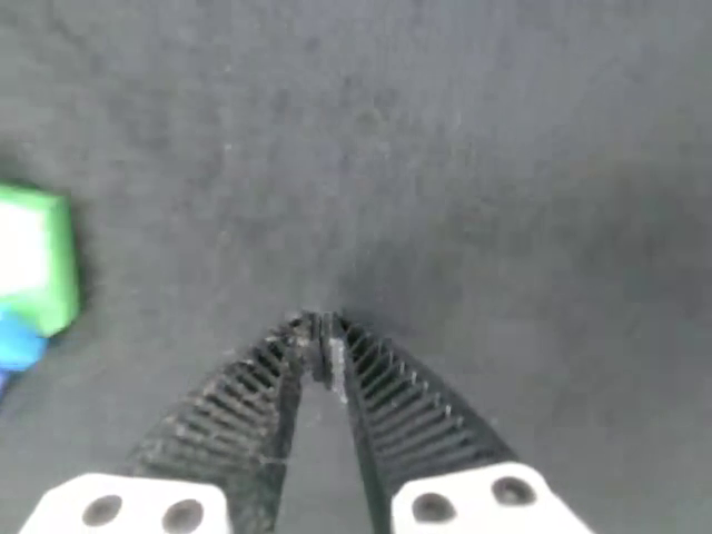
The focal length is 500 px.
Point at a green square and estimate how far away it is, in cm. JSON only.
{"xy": [35, 258], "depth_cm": 12.1}
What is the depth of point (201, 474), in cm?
8.1
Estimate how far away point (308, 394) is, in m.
0.16
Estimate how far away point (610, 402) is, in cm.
15.2
